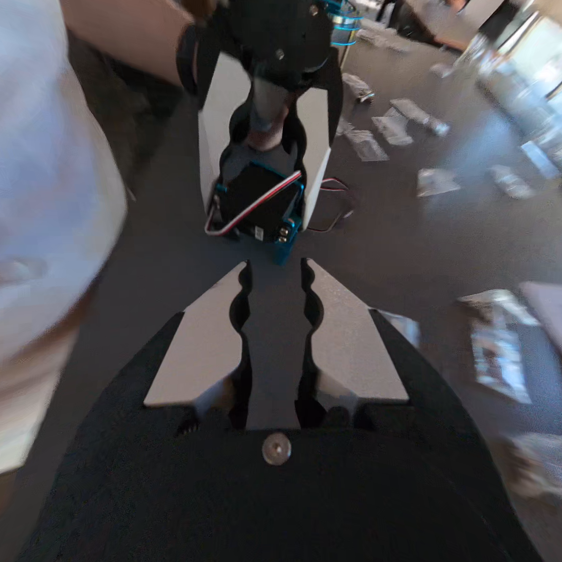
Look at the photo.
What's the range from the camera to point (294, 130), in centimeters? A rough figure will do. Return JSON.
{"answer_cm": 18}
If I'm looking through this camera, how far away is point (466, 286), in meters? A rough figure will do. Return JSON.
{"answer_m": 0.23}
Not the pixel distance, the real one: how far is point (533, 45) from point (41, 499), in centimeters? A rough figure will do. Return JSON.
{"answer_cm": 585}
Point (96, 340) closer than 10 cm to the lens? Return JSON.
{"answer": false}
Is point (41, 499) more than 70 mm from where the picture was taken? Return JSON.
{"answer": true}
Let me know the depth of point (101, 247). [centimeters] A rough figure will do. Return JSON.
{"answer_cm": 17}
